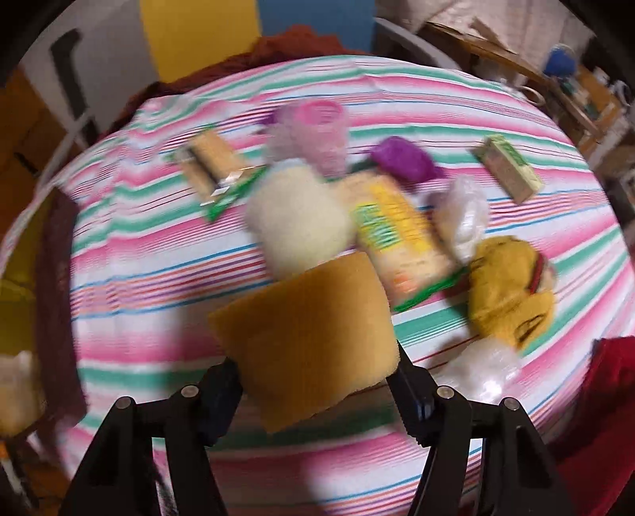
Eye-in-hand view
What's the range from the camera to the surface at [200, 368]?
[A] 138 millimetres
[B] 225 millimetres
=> [A]
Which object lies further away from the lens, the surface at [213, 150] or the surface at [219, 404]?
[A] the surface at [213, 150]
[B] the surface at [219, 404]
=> [A]
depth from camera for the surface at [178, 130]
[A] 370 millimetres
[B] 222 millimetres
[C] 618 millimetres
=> [B]
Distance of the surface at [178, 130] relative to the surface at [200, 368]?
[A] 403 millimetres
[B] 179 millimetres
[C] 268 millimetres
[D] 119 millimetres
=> [C]
